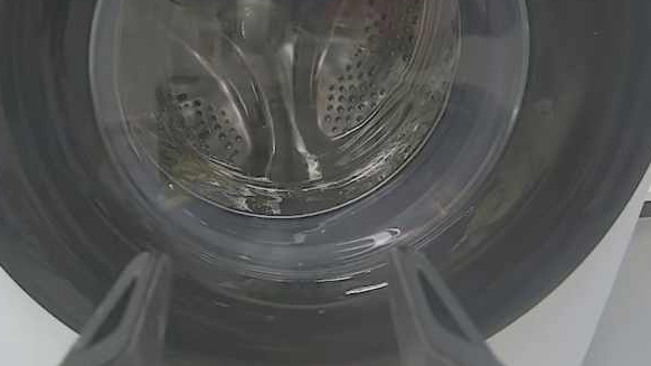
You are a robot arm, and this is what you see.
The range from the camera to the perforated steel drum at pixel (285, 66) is 0.428 meters.
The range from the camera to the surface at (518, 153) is 0.419 meters.
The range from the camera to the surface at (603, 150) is 0.403 meters.
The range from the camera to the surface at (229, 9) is 0.393 meters.
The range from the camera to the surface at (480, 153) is 0.447 meters.
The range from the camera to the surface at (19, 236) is 0.360 meters.
